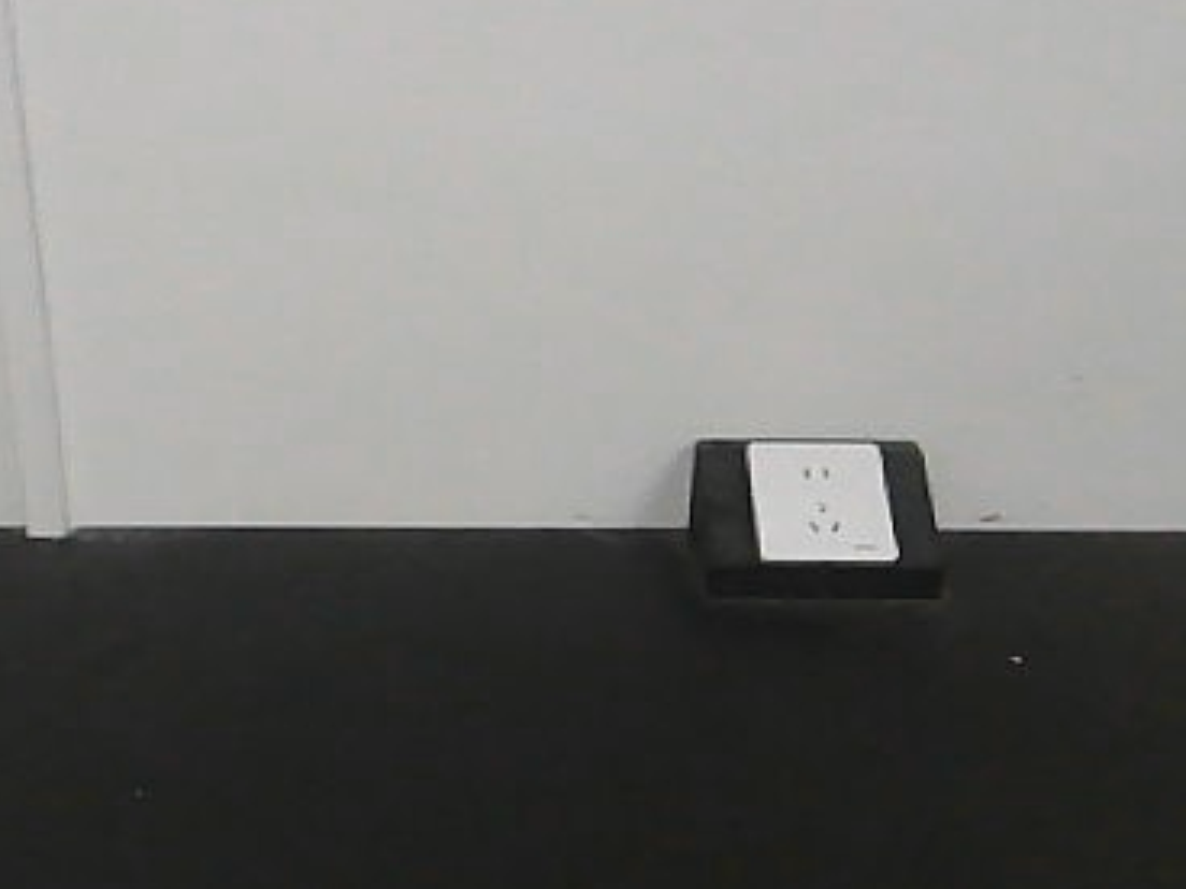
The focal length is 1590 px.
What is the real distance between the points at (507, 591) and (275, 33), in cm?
37.3
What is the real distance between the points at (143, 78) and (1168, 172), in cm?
63.0
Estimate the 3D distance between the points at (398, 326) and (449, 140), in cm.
12.7
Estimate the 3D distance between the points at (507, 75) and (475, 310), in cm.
15.2
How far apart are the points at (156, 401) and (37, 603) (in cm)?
15.2
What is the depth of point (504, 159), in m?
0.969
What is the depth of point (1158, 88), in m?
0.957
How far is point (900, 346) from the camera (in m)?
1.020
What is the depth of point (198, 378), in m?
1.038
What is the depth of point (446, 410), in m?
1.045
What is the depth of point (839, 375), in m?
1.027
